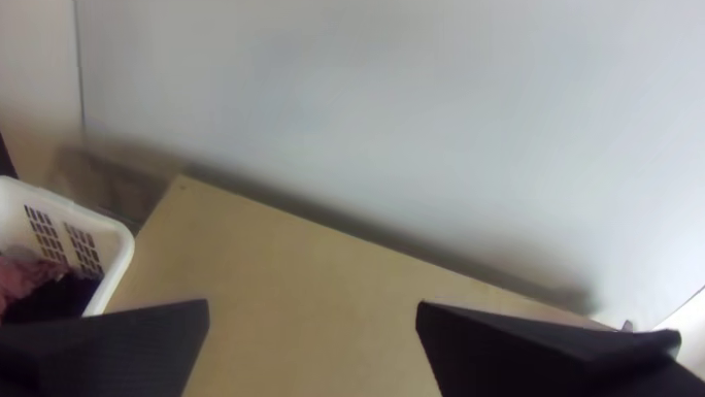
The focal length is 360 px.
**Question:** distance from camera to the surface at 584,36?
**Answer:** 412 millimeters

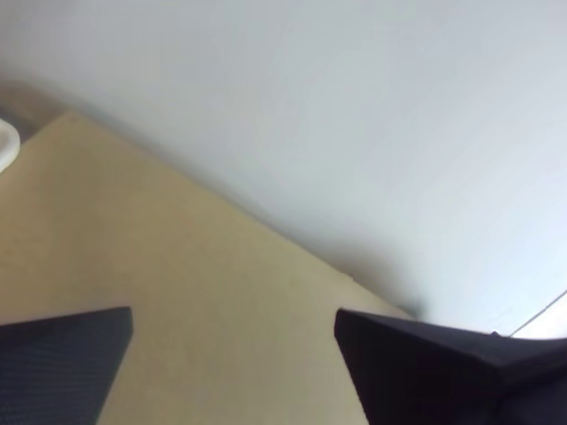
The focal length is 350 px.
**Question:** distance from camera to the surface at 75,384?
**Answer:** 62 millimeters

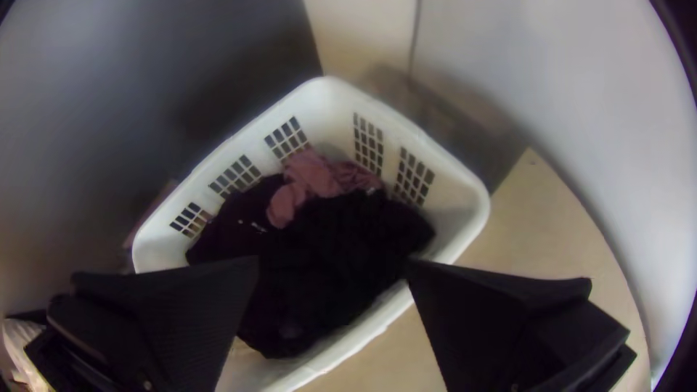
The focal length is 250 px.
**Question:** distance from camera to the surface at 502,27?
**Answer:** 302 millimeters

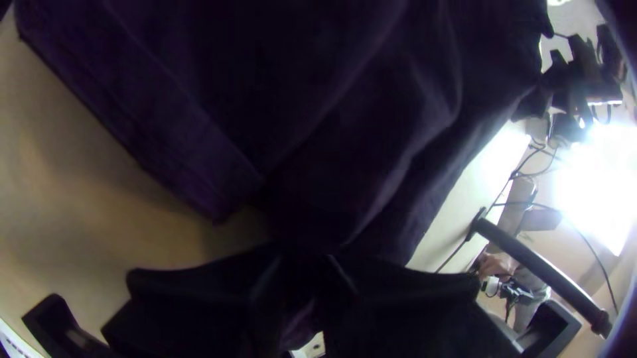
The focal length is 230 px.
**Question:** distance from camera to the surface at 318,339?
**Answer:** 192 millimeters

